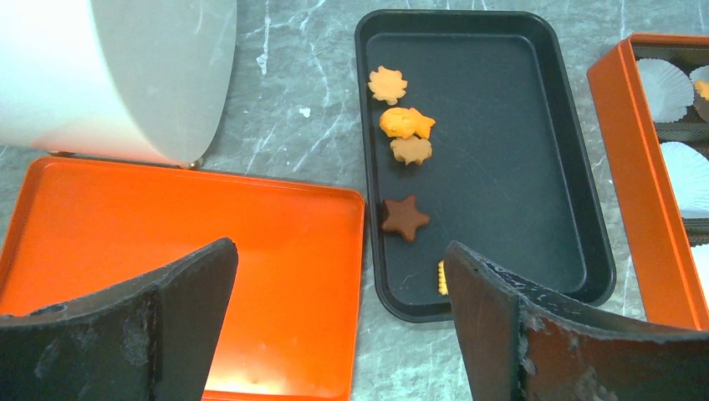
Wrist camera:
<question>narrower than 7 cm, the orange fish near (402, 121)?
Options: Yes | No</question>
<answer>Yes</answer>
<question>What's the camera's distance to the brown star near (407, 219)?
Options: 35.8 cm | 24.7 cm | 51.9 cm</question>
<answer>35.8 cm</answer>
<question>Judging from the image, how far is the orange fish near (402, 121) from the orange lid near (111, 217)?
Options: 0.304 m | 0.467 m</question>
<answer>0.304 m</answer>
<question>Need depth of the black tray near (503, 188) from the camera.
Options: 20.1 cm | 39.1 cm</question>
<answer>39.1 cm</answer>
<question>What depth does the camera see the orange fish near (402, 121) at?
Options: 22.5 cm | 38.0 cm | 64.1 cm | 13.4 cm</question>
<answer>38.0 cm</answer>
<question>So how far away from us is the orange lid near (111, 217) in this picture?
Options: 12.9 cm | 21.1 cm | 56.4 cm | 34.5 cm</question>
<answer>34.5 cm</answer>
